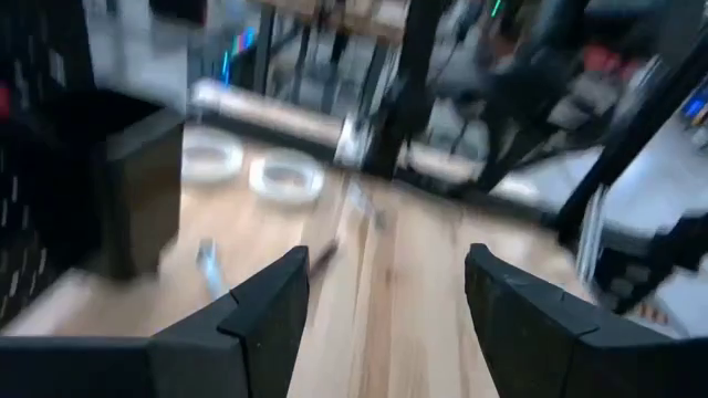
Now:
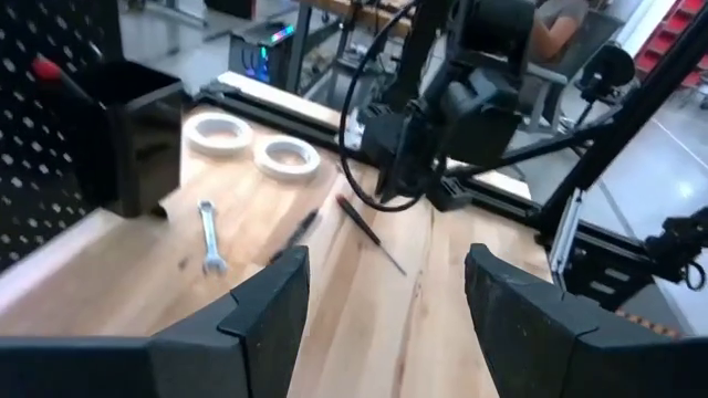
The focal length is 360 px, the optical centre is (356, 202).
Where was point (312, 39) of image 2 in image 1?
[275, 47]
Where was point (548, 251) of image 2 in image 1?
[571, 258]
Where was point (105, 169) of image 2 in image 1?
[87, 226]
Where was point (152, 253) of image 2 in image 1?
[147, 319]
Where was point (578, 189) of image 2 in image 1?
[600, 188]
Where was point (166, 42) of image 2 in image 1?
[113, 56]
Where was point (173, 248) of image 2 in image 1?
[175, 304]
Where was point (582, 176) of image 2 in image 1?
[604, 172]
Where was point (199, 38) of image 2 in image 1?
[150, 50]
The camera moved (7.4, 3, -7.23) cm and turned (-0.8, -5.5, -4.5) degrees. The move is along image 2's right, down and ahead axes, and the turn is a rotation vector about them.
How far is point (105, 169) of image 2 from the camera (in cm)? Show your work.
Match in image 1: (87, 226)
Lens distortion: small
Without the rotation = (87, 226) rotated by (0.8, 5.5, 4.5) degrees = (137, 201)
Disparity in x = 137 - 105 = 32 px
Pixels from centre = 137 - 356 = -219 px
Depth = (focal length * move right - pixels from centre * move ahead) / disparity = (360 * 7.4 - (-219) * (-7.23)) / 32 = (2664 - 1583.37) / 32 = 1080.63 / 32 = 33.8 cm
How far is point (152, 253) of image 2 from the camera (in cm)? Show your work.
Match in image 1: (147, 319)
Lens distortion: small
Without the rotation = (147, 319) rotated by (0.8, 5.5, 4.5) degrees = (184, 293)
Disparity in y = 293 - 253 = 40 px
Pixels from centre = 293 - 202 = 91 px
Depth = (focal length * move down - pixels from centre * move ahead) / disparity = (360 * 3 - 91 * (-7.23)) / 40 = (1080 - (-657.93)) / 40 = 1737.93 / 40 = 43.4 cm
